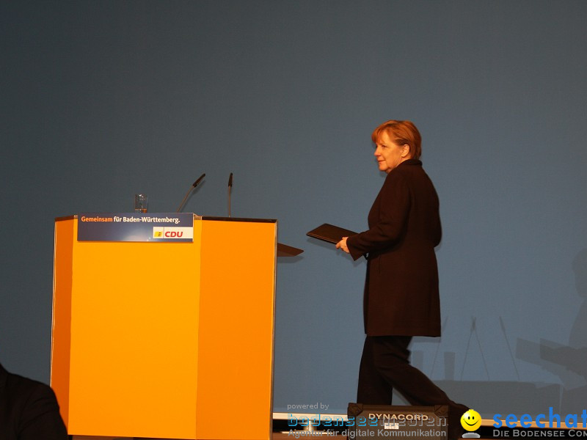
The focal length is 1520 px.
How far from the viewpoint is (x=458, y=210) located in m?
9.55

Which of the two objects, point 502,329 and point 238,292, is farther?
point 502,329

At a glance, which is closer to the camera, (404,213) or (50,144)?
(404,213)

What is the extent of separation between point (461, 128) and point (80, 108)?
8.49 feet

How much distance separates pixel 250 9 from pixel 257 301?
3.91 meters

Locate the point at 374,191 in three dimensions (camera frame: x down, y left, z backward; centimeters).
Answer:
(-19, -52, -972)

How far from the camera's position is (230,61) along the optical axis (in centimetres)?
1005

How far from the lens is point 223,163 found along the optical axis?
9.97m

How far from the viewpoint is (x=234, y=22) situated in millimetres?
10064

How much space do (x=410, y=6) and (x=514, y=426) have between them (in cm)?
274

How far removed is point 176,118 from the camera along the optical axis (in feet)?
33.1

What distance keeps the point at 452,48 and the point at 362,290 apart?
1648 mm

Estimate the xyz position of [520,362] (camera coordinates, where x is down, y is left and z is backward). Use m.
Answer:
(0.88, -1.39, -9.33)

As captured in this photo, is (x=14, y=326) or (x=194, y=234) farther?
(x=14, y=326)

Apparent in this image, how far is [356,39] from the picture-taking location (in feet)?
32.3

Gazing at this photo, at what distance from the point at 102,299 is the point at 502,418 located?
352 cm

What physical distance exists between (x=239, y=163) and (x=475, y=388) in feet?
6.93

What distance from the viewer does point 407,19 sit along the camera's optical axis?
9.75 m

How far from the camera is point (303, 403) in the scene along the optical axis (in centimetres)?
967

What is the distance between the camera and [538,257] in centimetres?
934

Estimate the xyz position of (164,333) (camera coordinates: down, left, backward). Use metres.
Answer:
(0.48, 0.55, -6.47)
